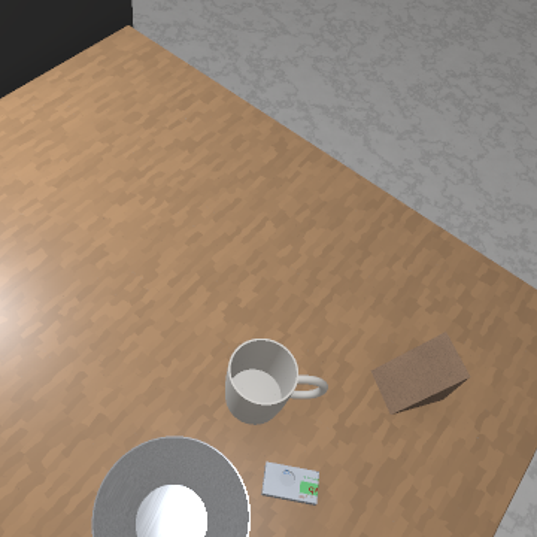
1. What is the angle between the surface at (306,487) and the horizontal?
0 degrees
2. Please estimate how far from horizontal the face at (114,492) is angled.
47 degrees
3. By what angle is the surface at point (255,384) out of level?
0 degrees
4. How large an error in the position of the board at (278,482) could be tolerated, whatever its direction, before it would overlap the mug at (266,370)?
1.8 inches
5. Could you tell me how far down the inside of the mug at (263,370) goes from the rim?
3.0 inches
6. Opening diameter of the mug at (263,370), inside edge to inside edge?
2.9 inches
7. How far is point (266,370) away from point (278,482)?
5.3 inches
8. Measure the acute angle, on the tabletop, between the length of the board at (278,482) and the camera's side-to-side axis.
7 degrees
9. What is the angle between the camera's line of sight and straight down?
34 degrees
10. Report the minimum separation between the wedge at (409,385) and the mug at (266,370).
3.6 inches
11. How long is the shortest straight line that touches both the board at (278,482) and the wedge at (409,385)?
4.9 inches
